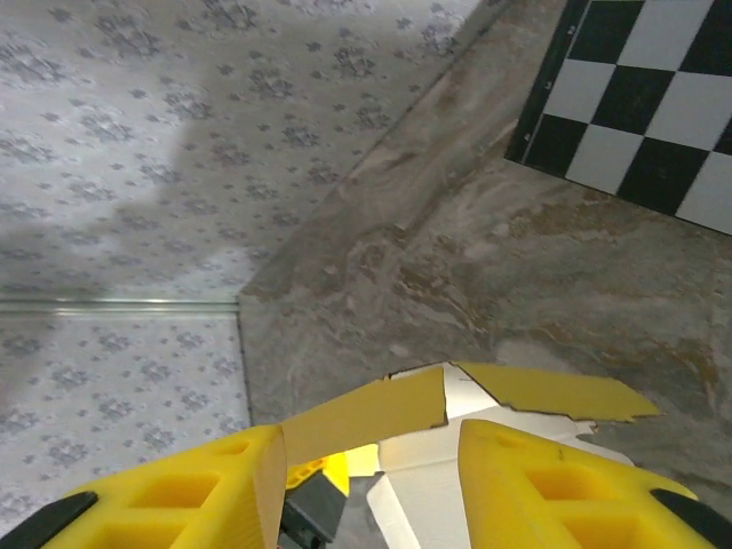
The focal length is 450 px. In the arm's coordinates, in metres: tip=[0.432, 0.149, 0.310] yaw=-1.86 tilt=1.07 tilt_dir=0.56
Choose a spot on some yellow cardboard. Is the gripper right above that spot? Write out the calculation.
Yellow cardboard: at (527, 389)
Spot straight below the gripper: right of the picture
Error right in the picture ≈ -0.042 m
Error up in the picture ≈ 0.002 m
Picture right, in the arm's axes = (cos(yaw), sin(yaw)) = (cos(-1.86), sin(-1.86)) = (-0.285, -0.958)
Picture up, in the arm's axes = (-sin(yaw), cos(yaw)) = (0.958, -0.285)
Move = error right * picture right + error up * picture up = -0.042 * (-0.285, -0.958) + 0.002 * (0.958, -0.285) = (0.014, 0.040) m
New position = tip + move = (0.432, 0.149) + (0.014, 0.040) = (0.446, 0.189) m
Distance to move = sqrt(0.014^2 + 0.040^2) = 0.042 m
Lined up (within 0.02 m)? 0.042 >= 0.02, so no
